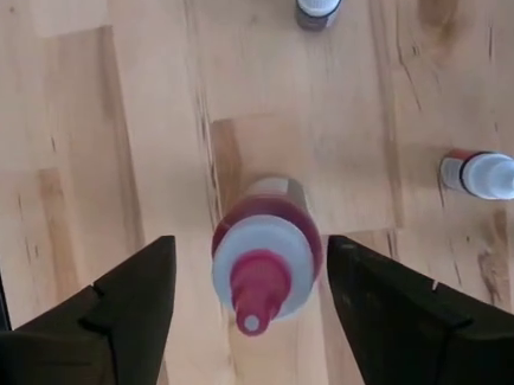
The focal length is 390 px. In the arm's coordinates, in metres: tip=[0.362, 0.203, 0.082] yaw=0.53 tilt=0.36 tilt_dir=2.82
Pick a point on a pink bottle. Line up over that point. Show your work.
Pink bottle: at (263, 251)
Spot straight below the gripper: (256, 251)
Offset right in the picture ≈ 0.004 m
Offset up in the picture ≈ 0.002 m
Picture right, in the arm's axes = (cos(yaw), sin(yaw)) = (cos(0.53), sin(0.53)) = (0.863, 0.506)
Picture up, in the arm's axes = (-sin(yaw), cos(yaw)) = (-0.506, 0.863)
Move = offset right * picture right + offset up * picture up = 0.004 * (0.863, 0.506) + 0.002 * (-0.506, 0.863) = (0.002, 0.004) m
New position = tip + move = (0.362, 0.203) + (0.002, 0.004) = (0.364, 0.207) m
Length of the move = sqrt(0.002^2 + 0.004^2) = 0.004 m
Lined up before the move (within 0.02 m)? 0.004 < 0.02, so yes
